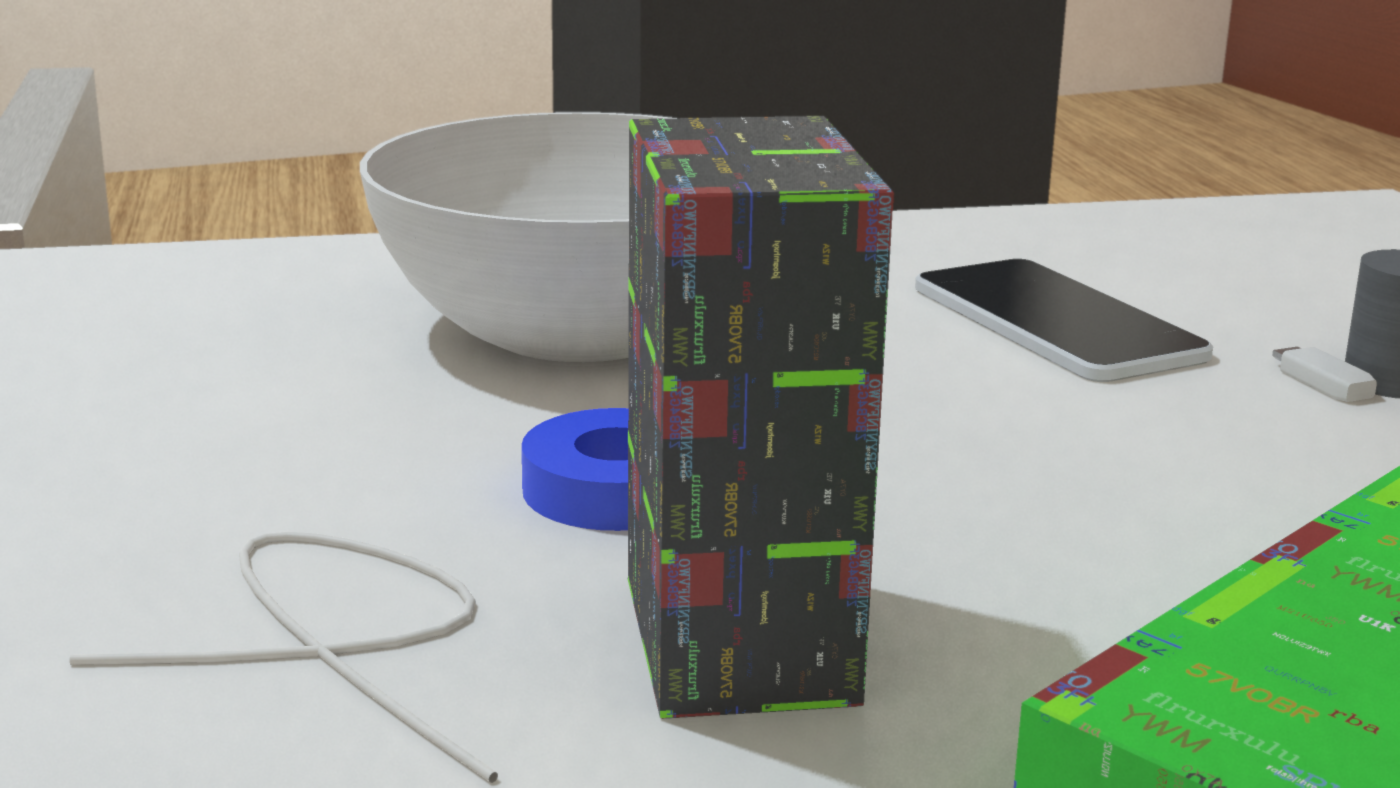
Tell me the distance from the viewpoint to the phone at <1064, 320>. [cm] Tell me briefly.
=> Roughly 85.9 centimetres.
Let me check the distance from the plug at <1326, 373> to the box at <754, 410>. [cm] Tell me briefly.
=> I'd say 38.5 centimetres.
From where the camera is, is the plug at <1326, 373> the more distant one compared to the box at <754, 410>? Return a boolean.
=> True
what is distance of pixel <825, 104> to the camera
[cm] Tell me briefly.
=> Looks like 180.4 centimetres.
What's the as-the-crow-flies distance from the phone at <1064, 320> to pixel <953, 533>? [cm] Tell me briefly.
=> Roughly 22.9 centimetres.
Camera-to-pixel <953, 533> range? [cm] Tell me briefly.
=> Close to 66.3 centimetres.
Distance of pixel <1156, 337> from the lens? [cm] Tell me briefly.
=> That's 83.9 centimetres.
